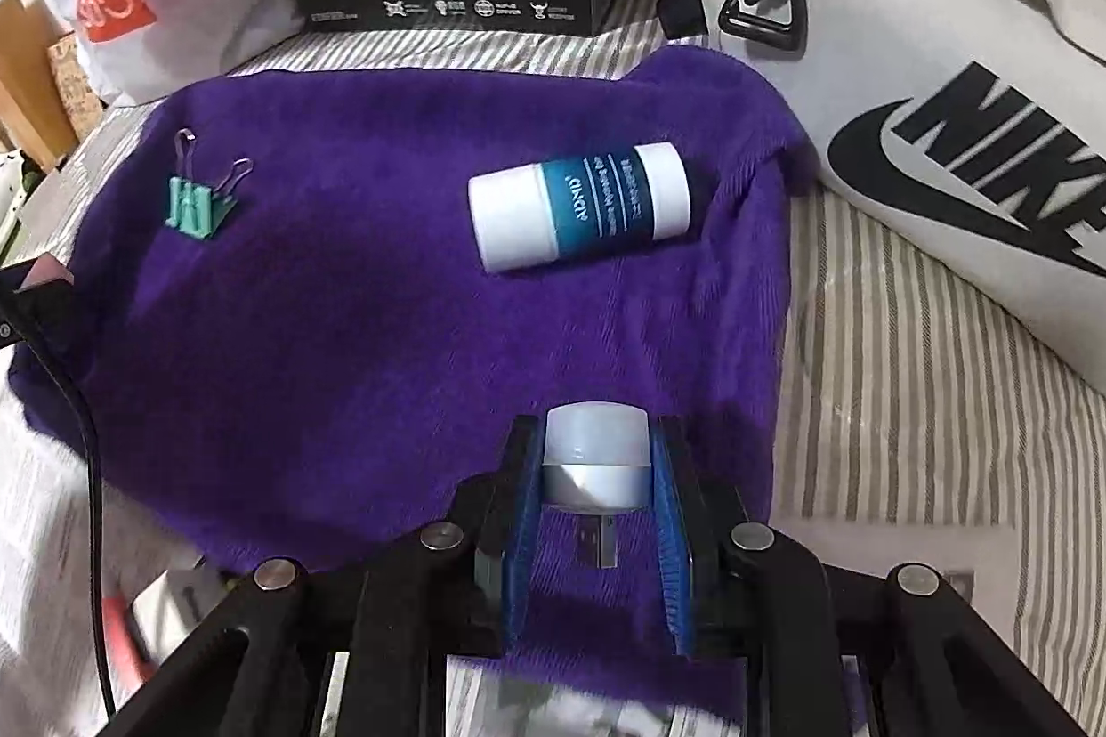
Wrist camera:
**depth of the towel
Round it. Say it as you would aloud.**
eight inches

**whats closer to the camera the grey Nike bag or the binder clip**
the grey Nike bag

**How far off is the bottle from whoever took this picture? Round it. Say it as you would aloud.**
seven inches

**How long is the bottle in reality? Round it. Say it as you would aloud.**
three inches

